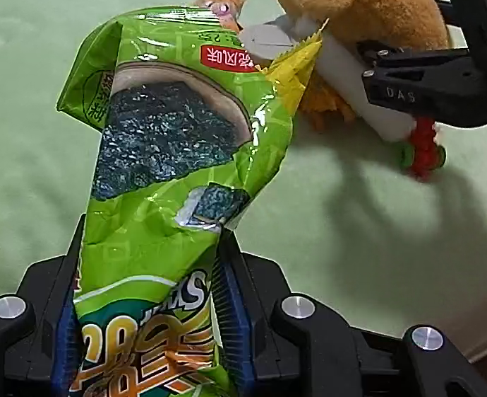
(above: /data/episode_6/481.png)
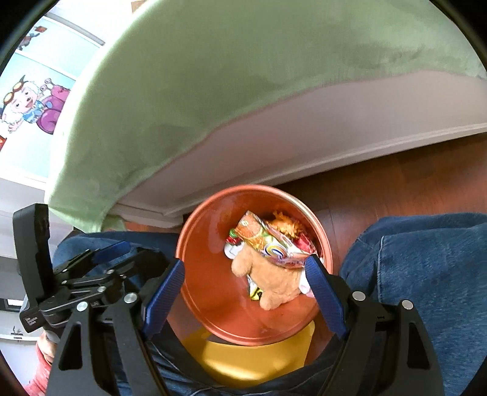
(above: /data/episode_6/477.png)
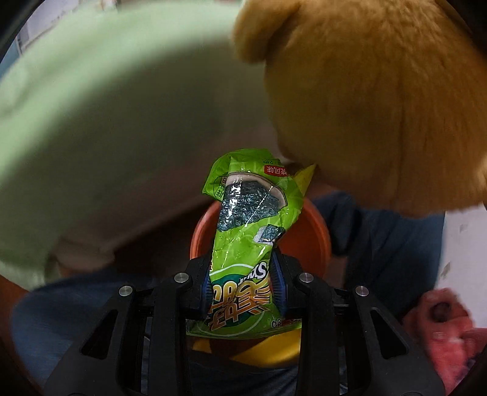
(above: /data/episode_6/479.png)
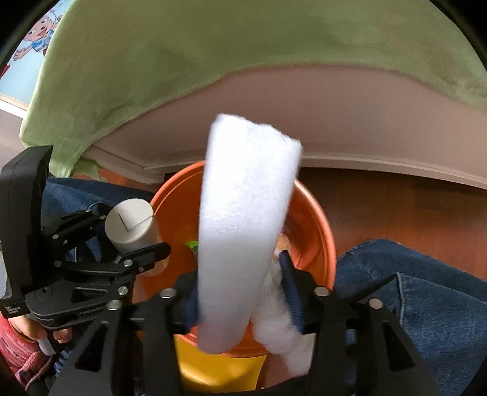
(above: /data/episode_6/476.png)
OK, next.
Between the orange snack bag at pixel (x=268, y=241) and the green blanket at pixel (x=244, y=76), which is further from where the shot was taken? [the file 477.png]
The orange snack bag

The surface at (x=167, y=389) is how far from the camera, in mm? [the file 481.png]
Roughly 83 mm

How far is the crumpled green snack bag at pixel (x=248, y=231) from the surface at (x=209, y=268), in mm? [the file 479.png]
Roughly 26 mm

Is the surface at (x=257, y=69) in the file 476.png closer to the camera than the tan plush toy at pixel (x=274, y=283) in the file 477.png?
Yes

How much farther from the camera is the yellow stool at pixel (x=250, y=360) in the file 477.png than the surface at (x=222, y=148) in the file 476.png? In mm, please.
187 mm

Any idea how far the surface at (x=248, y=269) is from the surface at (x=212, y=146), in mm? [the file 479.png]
Roughly 206 mm

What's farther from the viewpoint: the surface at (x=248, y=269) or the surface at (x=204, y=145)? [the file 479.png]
The surface at (x=204, y=145)

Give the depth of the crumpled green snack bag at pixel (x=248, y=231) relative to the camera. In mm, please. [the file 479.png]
Roughly 89 mm

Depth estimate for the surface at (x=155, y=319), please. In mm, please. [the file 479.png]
Roughly 47 mm

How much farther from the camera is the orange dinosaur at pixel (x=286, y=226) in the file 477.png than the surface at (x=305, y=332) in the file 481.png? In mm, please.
251 mm

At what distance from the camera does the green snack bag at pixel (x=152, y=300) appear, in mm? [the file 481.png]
Roughly 83 mm

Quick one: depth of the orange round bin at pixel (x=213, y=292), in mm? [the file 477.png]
Roughly 330 mm

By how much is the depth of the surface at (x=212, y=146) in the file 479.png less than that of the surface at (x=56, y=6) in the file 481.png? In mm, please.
176 mm

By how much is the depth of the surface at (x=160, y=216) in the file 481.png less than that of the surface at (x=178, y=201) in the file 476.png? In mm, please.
161 mm

